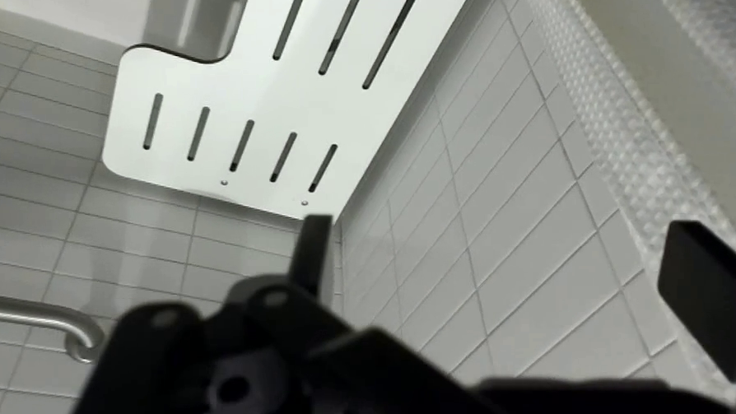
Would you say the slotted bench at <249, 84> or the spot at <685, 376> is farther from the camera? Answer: The slotted bench at <249, 84>, it's more distant.
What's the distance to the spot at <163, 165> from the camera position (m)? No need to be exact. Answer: Its depth is about 1.31 m.
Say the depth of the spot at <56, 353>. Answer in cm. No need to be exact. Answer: About 109 cm from the camera.
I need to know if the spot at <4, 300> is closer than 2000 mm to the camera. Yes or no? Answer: yes
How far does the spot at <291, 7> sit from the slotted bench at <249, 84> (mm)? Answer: Around 185 mm, point to point.
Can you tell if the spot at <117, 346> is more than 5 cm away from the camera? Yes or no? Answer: yes
